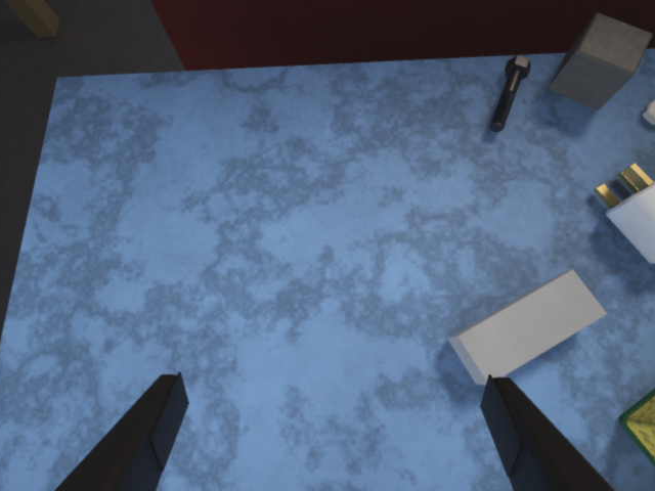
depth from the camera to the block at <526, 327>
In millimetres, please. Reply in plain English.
In camera coordinates, the block at <526, 327> has a depth of 229 mm.
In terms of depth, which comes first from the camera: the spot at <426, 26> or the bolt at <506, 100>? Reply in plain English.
In this photo, of the spot at <426, 26> and the bolt at <506, 100>, the one closer to the camera is the bolt at <506, 100>.
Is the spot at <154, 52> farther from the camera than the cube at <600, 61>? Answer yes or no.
yes
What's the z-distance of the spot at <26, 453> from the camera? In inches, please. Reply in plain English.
From the lens, the spot at <26, 453> is about 9.3 in away.
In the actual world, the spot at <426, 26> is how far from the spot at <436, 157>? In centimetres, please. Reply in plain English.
The 3D distance between the spot at <426, 26> and the spot at <436, 157> comes to 39.2 cm.
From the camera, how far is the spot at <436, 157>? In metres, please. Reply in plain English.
The camera is separated from the spot at <436, 157> by 0.288 m.
